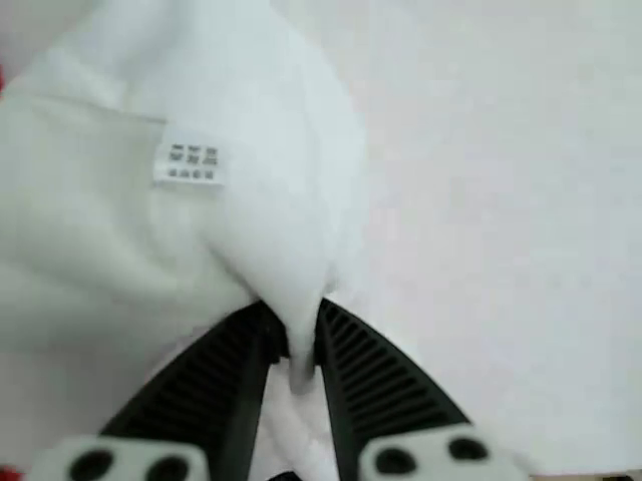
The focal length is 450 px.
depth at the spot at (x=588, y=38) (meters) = 0.184
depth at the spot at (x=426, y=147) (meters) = 0.204
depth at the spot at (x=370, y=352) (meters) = 0.113
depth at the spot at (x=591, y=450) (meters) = 0.243
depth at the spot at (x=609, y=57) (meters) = 0.186
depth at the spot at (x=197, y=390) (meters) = 0.098
